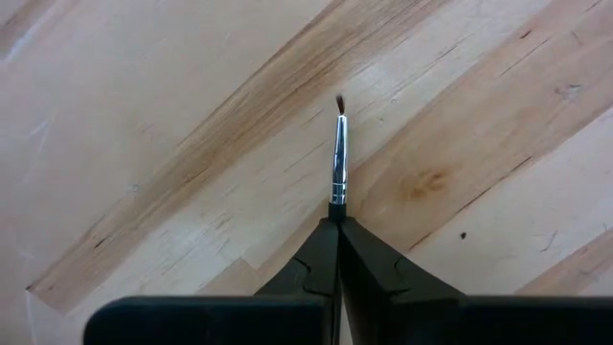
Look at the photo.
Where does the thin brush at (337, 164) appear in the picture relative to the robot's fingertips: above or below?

above

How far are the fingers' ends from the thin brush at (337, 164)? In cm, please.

2cm

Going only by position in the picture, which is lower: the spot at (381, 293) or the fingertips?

the spot at (381, 293)

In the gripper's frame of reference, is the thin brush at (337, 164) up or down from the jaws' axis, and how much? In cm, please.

2cm up

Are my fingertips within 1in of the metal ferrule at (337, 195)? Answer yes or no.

yes

